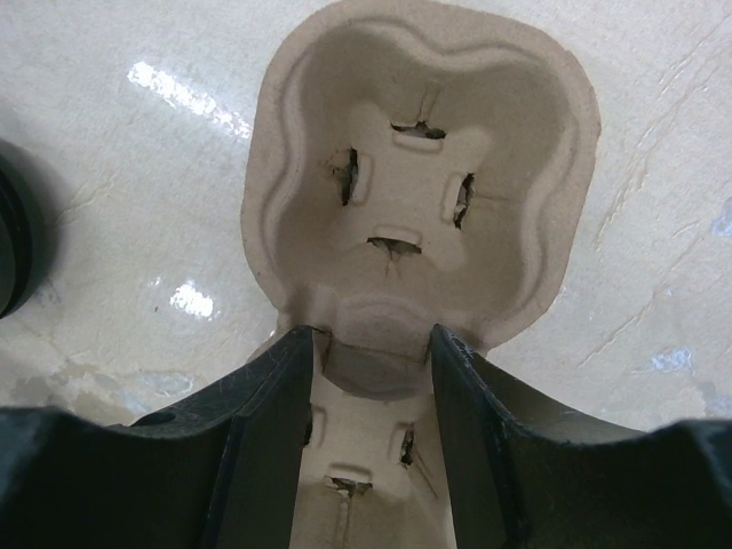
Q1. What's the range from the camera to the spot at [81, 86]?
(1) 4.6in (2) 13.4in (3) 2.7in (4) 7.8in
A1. 4

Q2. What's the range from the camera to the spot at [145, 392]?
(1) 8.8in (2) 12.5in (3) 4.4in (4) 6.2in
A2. 1

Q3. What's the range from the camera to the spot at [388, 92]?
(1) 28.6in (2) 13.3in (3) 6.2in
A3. 3

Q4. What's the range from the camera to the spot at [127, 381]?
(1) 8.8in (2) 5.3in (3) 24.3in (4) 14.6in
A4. 1

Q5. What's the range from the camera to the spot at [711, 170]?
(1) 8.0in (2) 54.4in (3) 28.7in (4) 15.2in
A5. 1

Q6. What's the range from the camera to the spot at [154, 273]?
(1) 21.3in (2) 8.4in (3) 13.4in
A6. 2

